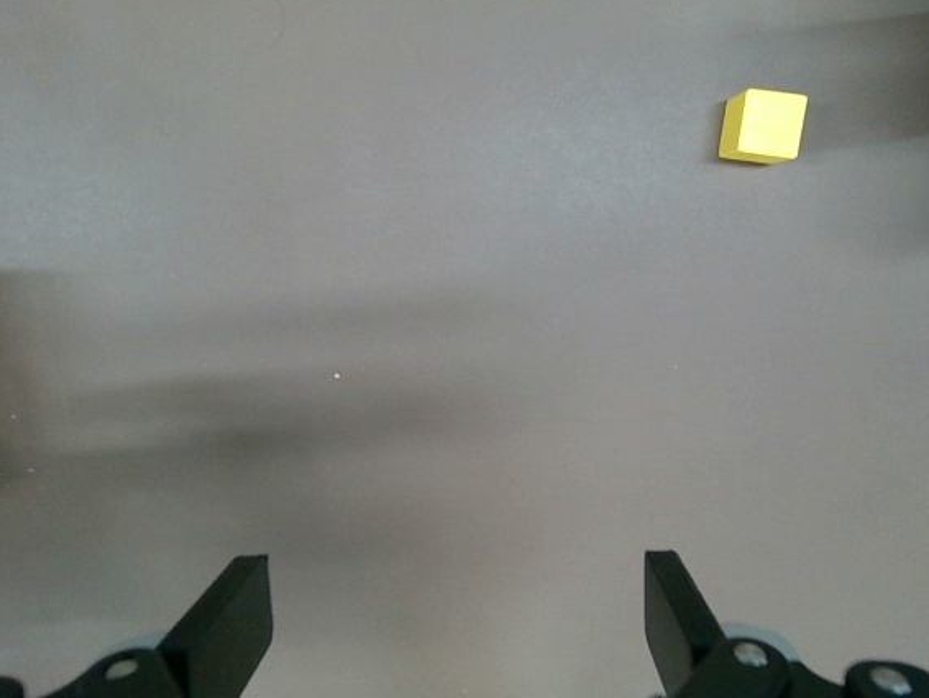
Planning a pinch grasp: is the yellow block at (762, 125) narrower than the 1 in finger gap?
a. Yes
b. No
b
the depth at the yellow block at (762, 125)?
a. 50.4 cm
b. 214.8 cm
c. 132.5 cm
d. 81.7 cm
a
